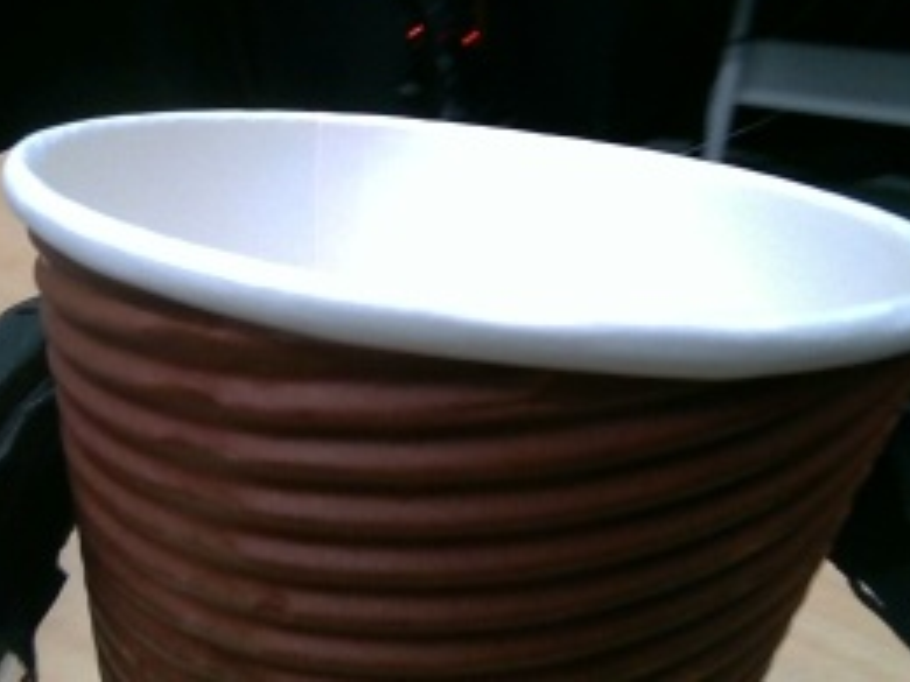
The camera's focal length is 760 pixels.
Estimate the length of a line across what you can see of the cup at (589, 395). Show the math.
Real span ≈ 6.8 cm
Opposite edges: (61, 395), (904, 395)
Span in pixels = 904 − 61 = 843 px
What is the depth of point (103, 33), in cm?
155.3
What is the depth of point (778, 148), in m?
1.945
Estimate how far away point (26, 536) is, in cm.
6.9
